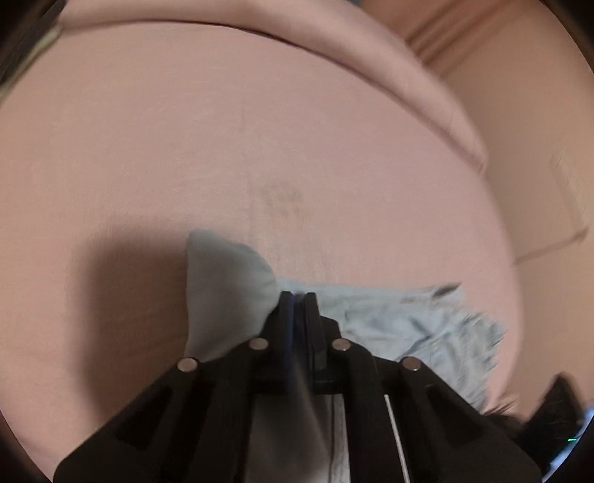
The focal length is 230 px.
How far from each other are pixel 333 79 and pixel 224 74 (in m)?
0.156

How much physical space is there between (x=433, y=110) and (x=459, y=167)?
0.154 m

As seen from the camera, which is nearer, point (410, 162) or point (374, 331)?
point (374, 331)

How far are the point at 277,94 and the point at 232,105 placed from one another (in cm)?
5.3

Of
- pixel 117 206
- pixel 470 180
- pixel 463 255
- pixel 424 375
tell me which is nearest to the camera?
pixel 424 375

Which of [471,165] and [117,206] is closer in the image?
[117,206]

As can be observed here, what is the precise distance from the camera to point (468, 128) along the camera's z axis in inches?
15.84

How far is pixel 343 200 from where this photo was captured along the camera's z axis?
0.160 meters

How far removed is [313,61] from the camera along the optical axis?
239mm

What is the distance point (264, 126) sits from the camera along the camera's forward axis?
5.86 inches

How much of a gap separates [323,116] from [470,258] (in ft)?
0.913

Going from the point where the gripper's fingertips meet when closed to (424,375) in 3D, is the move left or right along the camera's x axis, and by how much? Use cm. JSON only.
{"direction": "right", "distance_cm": 4.2}

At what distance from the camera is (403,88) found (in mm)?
288

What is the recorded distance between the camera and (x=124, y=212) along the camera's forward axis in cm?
8.5

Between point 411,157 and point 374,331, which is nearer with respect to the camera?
point 374,331

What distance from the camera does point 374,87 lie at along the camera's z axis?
0.974ft

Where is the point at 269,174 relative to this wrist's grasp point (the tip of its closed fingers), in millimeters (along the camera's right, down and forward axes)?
(-17, -77, 5)

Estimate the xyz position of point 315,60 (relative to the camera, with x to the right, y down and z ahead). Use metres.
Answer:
(0.023, -0.254, 0.242)

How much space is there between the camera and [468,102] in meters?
0.754

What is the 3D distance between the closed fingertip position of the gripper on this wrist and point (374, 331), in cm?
5.6

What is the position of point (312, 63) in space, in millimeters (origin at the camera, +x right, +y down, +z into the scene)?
(19, -240, 235)

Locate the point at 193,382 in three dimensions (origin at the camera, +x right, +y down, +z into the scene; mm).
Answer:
(-32, 42, 54)

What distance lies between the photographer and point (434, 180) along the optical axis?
0.281 meters

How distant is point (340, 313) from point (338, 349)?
0.193 feet

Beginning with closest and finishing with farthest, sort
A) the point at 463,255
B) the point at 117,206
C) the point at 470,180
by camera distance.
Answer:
the point at 117,206 < the point at 463,255 < the point at 470,180

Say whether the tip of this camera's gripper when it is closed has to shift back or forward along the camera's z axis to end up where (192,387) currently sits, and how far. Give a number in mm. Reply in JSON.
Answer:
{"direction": "back", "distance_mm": 78}

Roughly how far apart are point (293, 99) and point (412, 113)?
291mm
